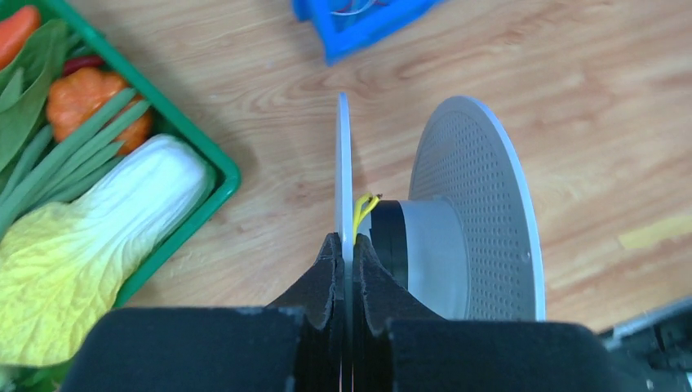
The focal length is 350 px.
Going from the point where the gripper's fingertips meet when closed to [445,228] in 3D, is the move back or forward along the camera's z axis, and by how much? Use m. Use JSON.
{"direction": "forward", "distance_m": 0.027}

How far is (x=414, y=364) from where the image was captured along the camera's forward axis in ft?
0.102

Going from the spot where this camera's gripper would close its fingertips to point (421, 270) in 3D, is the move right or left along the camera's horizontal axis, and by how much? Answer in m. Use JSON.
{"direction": "right", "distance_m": 0.035}

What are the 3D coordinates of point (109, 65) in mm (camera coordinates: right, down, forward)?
(-214, -118, 307)

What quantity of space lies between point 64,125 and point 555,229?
1.625 feet

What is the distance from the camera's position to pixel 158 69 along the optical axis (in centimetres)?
35.5

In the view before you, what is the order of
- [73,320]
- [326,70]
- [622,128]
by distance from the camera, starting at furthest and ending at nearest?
1. [622,128]
2. [326,70]
3. [73,320]

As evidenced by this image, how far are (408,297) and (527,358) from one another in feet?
0.173

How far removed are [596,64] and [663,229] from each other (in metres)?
0.214

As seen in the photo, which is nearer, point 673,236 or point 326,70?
point 326,70

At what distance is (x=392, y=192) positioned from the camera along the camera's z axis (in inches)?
15.19

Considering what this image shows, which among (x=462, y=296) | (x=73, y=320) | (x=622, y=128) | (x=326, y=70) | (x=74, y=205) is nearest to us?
(x=462, y=296)

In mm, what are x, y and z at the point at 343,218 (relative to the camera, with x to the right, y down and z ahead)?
(-3, 6, 117)

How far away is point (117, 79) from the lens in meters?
0.297

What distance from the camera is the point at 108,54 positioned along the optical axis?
0.961 feet

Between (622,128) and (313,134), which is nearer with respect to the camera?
(313,134)

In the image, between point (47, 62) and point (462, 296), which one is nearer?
point (462, 296)

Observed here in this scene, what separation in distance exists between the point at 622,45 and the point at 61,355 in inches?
24.60

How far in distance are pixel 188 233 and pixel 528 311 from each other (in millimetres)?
278

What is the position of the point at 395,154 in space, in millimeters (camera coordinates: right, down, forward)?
(47, -48, 384)

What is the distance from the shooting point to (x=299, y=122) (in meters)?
0.372

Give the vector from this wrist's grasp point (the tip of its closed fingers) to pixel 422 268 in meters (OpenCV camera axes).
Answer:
(0.035, 0.016, 0.020)

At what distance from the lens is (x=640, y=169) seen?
1.356ft

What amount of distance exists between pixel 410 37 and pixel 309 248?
251 millimetres

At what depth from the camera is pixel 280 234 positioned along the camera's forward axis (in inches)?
14.82

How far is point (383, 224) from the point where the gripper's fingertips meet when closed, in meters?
0.035

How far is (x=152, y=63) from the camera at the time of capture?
354 millimetres
